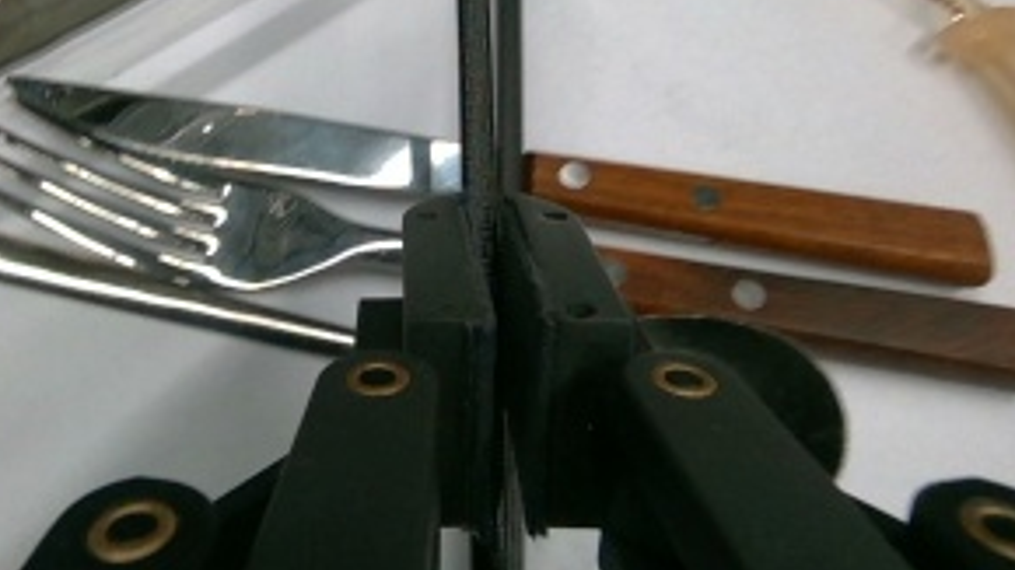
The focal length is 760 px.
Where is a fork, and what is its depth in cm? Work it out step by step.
Pixel: (232, 236)
Endpoints: (168, 275), (193, 177)
Apparent size = √((193 - 168)² + (275 - 177)²) = 101 px
Real size ≈ 2.1 cm
Depth = focal length · real size / apparent size = 760 · 2.1 / 101 = 15.8 cm
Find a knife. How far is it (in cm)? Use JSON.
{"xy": [915, 239], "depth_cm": 15.4}
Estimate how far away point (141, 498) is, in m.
0.058
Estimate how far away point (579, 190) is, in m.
0.153
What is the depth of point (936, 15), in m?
0.203
